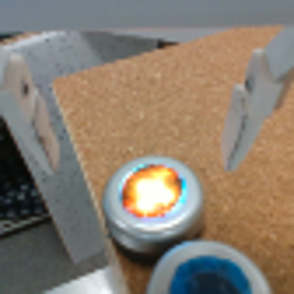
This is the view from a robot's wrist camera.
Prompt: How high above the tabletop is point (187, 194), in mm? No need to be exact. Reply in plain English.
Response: Its height is 38 mm.

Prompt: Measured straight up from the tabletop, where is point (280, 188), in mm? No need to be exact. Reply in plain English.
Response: It's 0 mm up.

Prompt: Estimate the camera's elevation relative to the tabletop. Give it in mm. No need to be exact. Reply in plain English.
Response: The camera is at 235 mm.

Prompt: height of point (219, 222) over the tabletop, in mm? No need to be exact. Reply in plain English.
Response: It's 0 mm up.

